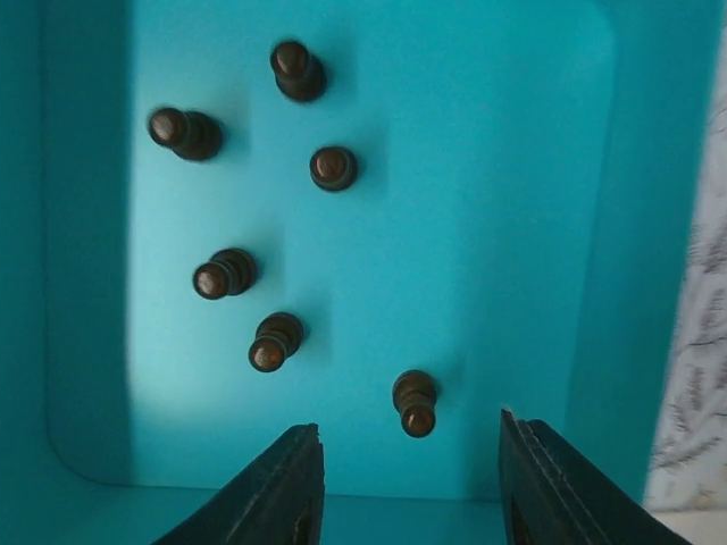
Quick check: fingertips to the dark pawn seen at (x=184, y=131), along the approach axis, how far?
I'd say 6.5 cm.
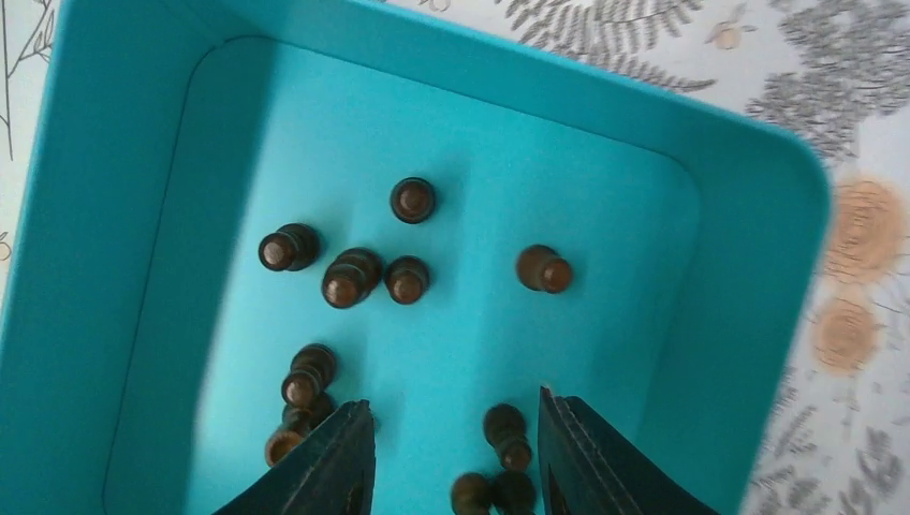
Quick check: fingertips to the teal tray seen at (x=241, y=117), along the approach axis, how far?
I'd say 8.4 cm.
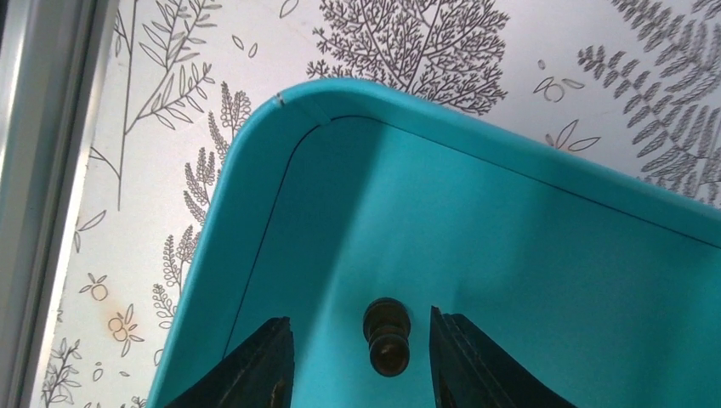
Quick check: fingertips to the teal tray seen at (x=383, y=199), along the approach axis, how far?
I'd say 3.7 cm.
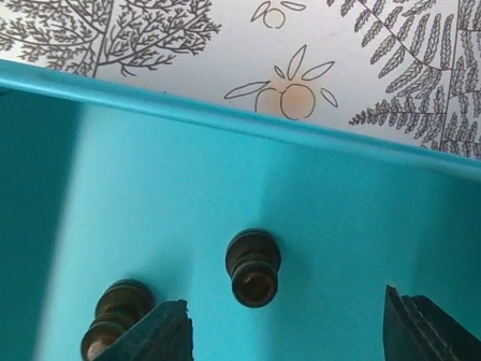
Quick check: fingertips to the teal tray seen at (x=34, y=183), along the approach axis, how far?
I'd say 3.8 cm.
